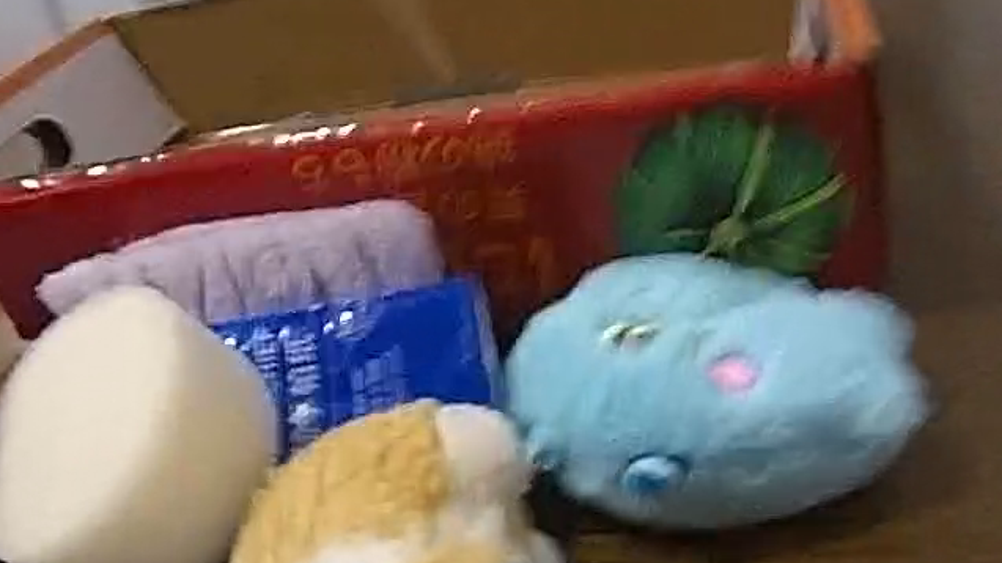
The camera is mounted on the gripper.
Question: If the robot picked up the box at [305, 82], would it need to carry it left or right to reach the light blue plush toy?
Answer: Right

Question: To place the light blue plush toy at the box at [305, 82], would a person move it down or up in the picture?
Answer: Up

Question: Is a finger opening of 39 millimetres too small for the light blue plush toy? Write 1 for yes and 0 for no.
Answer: 1

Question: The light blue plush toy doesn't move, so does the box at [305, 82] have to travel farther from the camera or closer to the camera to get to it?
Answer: Closer

